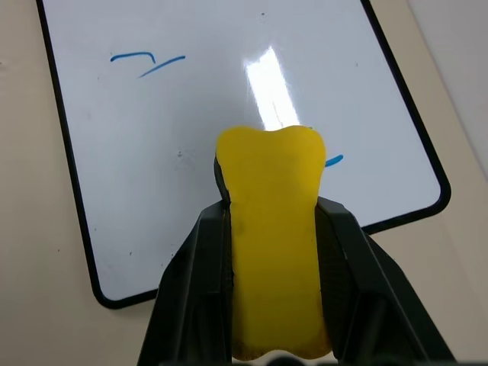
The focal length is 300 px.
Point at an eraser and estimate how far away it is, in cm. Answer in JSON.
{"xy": [273, 228], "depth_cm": 8.3}
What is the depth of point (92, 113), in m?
0.207
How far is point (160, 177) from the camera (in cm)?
19.9
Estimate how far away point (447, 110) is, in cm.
21.6
